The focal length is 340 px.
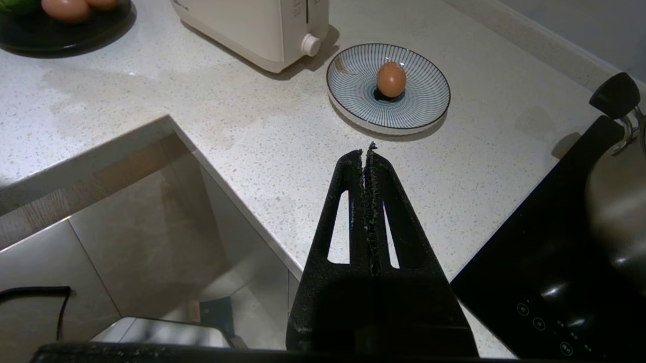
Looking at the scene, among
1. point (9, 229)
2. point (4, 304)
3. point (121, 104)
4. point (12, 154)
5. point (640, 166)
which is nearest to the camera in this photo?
point (640, 166)

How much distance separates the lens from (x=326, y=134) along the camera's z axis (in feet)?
1.53

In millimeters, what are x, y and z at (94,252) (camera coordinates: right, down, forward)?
(-793, 248, 1199)

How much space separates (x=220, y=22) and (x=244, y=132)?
0.17 metres

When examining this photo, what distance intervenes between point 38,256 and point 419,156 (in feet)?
4.42

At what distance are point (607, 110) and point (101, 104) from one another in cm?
61.9

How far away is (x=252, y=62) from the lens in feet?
1.66

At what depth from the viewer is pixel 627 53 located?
0.54m

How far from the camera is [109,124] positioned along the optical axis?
1.442ft

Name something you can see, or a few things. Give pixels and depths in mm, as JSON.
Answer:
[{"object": "shiny kettle", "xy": [629, 201], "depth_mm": 332}]

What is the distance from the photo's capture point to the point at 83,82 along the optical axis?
475 millimetres

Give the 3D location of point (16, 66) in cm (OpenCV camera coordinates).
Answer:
(-42.5, -16.0, 47.9)

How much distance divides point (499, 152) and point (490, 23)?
32.8cm

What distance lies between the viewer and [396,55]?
53.9 cm

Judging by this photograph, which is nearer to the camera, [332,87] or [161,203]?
[332,87]

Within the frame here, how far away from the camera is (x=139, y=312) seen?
43.59 inches

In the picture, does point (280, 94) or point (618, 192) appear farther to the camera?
point (280, 94)

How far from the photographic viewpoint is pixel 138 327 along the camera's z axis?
2.764ft
